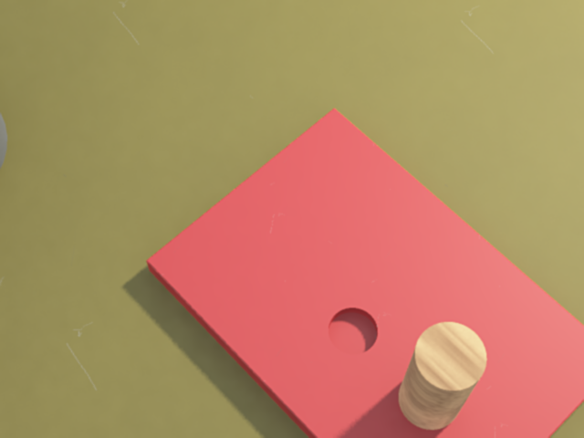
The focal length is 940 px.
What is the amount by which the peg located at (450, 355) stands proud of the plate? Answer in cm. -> 5.3 cm
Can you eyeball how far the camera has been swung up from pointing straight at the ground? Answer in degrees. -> 27 deg
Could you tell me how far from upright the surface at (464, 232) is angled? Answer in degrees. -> 90 deg
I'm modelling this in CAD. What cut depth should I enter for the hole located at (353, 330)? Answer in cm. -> 0.6 cm
